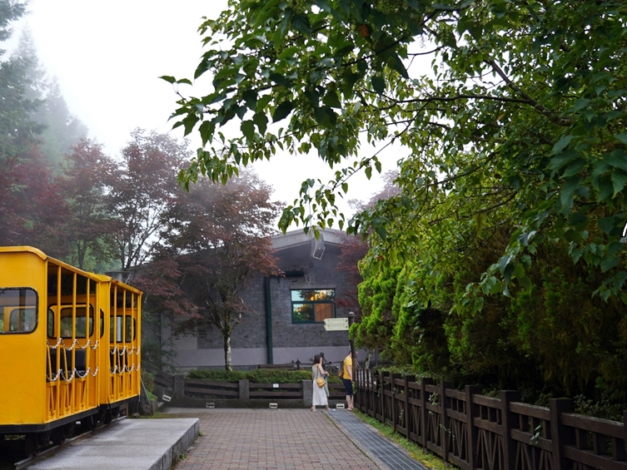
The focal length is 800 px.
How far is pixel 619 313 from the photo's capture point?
21.7 feet

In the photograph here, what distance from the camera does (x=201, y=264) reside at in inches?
993

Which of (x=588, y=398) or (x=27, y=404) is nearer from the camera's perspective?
(x=588, y=398)

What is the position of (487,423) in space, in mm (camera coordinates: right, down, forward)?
(1874, 2041, 8955)

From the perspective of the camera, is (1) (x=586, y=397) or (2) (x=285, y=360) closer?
(1) (x=586, y=397)

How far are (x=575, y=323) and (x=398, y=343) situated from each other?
765 centimetres

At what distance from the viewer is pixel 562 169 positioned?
4027mm

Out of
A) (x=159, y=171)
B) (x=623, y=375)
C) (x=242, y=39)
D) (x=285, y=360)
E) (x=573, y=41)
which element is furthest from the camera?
(x=285, y=360)

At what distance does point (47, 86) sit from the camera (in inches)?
2935

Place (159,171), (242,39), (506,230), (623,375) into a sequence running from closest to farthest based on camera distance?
(242,39) → (623,375) → (506,230) → (159,171)

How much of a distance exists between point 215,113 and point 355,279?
26.0 meters

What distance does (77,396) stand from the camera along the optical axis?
1108 centimetres

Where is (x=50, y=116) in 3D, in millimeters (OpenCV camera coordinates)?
(-23538, -10672, 70161)

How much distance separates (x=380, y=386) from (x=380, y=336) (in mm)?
1201

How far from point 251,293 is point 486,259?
2150 cm

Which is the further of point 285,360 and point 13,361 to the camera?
point 285,360

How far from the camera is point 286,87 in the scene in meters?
3.84

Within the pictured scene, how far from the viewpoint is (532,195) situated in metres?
5.09

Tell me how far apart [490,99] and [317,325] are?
2457 cm

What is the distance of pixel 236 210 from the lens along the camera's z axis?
24694 mm

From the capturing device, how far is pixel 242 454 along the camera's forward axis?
12759 mm

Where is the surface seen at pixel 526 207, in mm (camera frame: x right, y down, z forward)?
(1338, -174, 5228)

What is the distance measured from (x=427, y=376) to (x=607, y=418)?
6.20 metres
